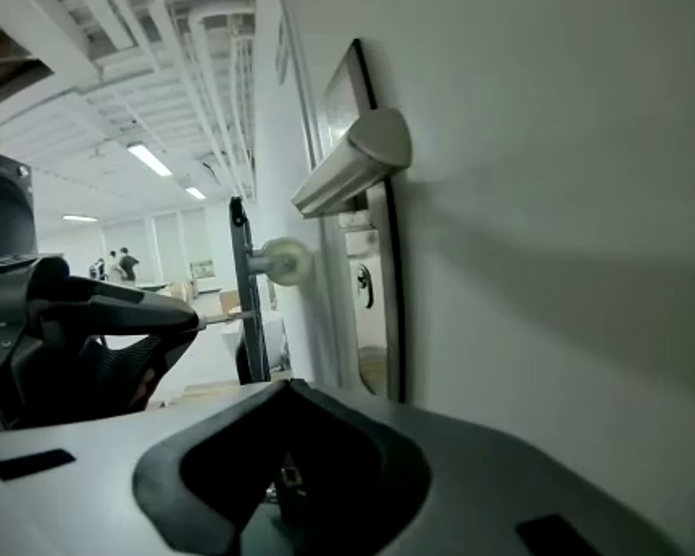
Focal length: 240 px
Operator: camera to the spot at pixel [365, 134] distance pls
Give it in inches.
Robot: 2.8 inches
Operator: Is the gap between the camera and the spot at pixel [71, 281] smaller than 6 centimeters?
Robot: nope
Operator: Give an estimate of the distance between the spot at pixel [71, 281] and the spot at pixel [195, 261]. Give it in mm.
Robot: 5951 millimeters
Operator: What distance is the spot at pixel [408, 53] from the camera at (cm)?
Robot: 11.7 centimeters
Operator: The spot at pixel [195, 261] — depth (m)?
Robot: 5.002 meters
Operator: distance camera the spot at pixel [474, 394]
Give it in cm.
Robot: 13.6 centimeters
